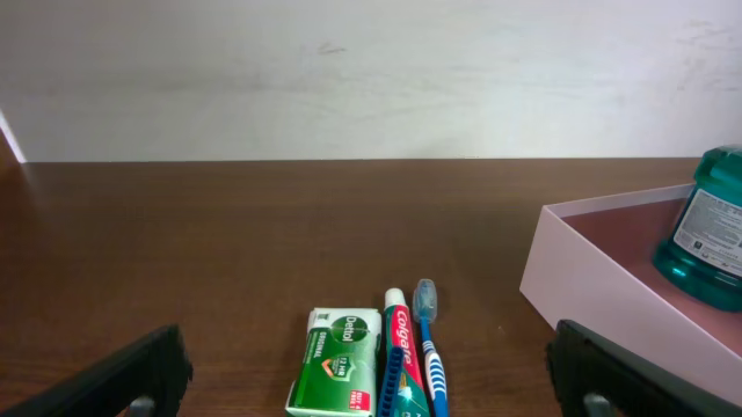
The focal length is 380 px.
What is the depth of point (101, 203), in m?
0.488
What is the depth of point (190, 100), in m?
0.558
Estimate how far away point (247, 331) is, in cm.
31.1
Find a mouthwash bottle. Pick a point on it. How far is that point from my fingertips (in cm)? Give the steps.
Where the fingertips would meet: pixel (368, 342), depth: about 9.5 cm
Mouthwash bottle: pixel (699, 254), depth: about 32.8 cm
Forward = object depth - fingertip depth = 32.8 - 9.5 = 23.3 cm
Right of the fingertips: about 28.9 cm
Down from the fingertips: about 0.6 cm
Straight-line distance = sqrt(forward^2 + right^2 + down^2) = sqrt(23.3^2 + 28.9^2 + 0.6^2) = 37.1 cm
